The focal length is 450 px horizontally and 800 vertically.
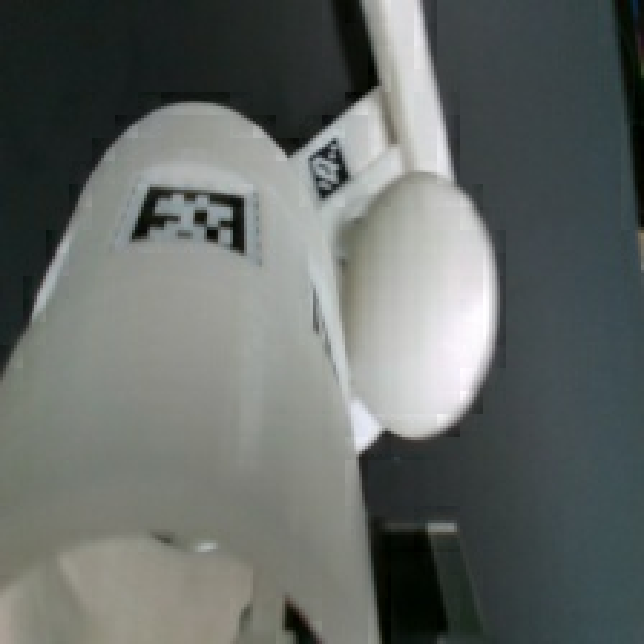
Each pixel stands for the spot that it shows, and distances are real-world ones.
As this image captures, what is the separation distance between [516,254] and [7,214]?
12.80 inches

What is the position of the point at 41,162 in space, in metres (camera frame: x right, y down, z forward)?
(-0.161, -0.049, 0.257)

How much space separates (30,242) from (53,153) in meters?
0.032

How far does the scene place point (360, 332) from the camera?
0.171 meters

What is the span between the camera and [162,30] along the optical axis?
262mm

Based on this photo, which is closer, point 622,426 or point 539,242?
point 539,242

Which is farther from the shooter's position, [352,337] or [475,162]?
[475,162]

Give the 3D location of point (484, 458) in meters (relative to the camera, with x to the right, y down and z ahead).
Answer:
(0.119, 0.060, 0.342)

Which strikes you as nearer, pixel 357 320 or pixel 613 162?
pixel 357 320

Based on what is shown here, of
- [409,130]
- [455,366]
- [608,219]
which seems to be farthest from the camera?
[608,219]

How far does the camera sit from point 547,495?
1.179 feet

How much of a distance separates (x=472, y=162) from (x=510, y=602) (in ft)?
0.653

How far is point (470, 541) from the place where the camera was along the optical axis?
34.7cm

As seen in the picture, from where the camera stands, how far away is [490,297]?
174 mm

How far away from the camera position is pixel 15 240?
0.258 meters

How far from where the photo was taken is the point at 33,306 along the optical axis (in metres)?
0.265

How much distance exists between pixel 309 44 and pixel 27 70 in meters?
0.158

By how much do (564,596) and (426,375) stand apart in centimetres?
28.5

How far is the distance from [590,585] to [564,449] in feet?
0.255

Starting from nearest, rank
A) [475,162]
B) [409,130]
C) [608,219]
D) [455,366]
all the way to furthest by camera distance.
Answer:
[455,366] → [409,130] → [475,162] → [608,219]

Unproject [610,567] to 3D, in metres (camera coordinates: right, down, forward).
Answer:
(0.239, 0.119, 0.383)

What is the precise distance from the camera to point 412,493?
33.2 cm

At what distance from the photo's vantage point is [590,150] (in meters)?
0.333
